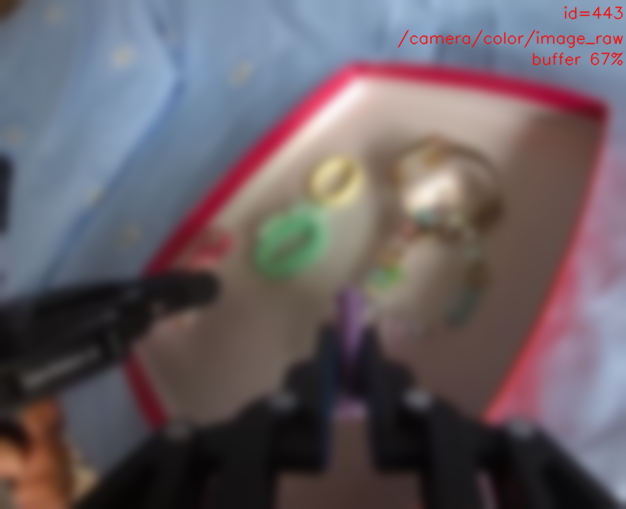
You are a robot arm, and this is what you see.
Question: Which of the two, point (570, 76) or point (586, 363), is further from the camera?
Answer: point (570, 76)

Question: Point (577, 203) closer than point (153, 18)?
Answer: Yes

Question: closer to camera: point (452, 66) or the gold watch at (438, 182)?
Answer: gold watch at (438, 182)

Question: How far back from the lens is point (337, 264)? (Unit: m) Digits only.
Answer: 0.184

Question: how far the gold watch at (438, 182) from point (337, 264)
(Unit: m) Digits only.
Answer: 0.075

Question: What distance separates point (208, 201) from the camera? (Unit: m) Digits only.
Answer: 0.230

